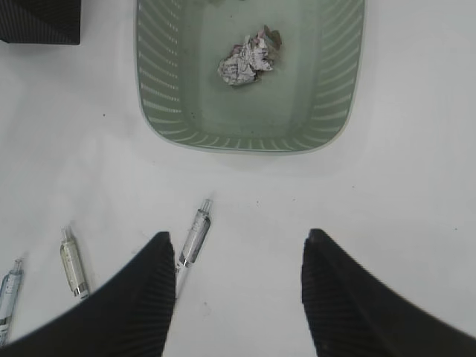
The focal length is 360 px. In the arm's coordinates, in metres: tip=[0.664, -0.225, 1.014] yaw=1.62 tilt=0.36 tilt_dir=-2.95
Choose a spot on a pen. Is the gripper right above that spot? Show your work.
Pen: pixel (197, 233)
Going straight down, the gripper lands at: (244, 174)
Gap right in the picture ≈ -0.043 m
Gap up in the picture ≈ -0.054 m
Picture right, in the arm's axes = (cos(yaw), sin(yaw)) = (cos(1.62), sin(1.62)) = (-0.049, 0.999)
Picture up, in the arm's axes = (-sin(yaw), cos(yaw)) = (-0.999, -0.049)
Move = gap right × picture right + gap up × picture up = -0.043 × (-0.049, 0.999) + (-0.054) × (-0.999, -0.049) = (0.056, -0.040) m
Target = tip + move = (0.664, -0.225) + (0.056, -0.040) = (0.720, -0.265) m
Length of the move = √(0.056² + (-0.040)²) = 0.069 m
Lined up (within 0.02 m)? 0.069 ≥ 0.02, so no
